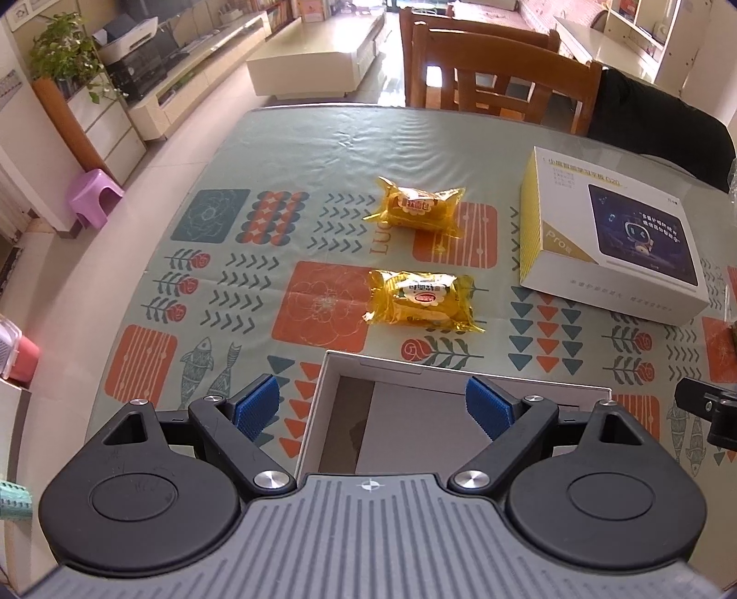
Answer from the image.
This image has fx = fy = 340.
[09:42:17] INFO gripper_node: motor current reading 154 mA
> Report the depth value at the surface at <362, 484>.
6.0 centimetres
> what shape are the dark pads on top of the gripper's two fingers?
they're rounded, almost like discs.
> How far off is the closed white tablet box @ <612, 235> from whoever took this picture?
30.8 centimetres
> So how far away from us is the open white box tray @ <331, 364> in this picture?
28.0 centimetres
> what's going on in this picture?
a robot gripper is over a dining table in a home, with a couple of shiny wrapped snacks, a closed box and an open box on the tablecloth.
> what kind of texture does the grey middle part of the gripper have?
straight parallel ridges
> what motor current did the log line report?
it reported 154 mA.
